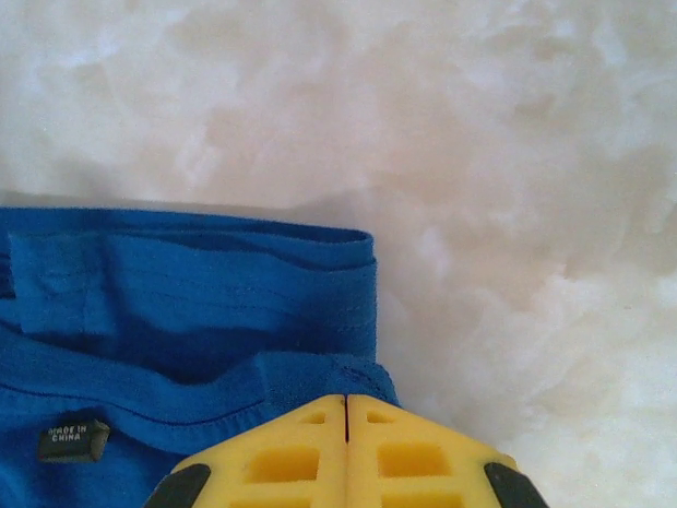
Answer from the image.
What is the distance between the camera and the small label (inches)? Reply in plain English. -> The range from the camera to the small label is 5.1 inches.
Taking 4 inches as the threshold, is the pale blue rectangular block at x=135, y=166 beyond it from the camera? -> I can't find the pale blue rectangular block in this picture.
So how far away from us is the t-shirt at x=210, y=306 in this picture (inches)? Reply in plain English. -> From the lens, the t-shirt at x=210, y=306 is about 5.2 inches away.
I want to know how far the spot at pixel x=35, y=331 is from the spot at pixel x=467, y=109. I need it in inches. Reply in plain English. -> The spot at pixel x=467, y=109 lies at a distance from the spot at pixel x=35, y=331 of about 5.9 inches.
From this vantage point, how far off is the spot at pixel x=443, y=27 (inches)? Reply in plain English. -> Along the camera's viewing axis, the spot at pixel x=443, y=27 is 5.2 inches out.
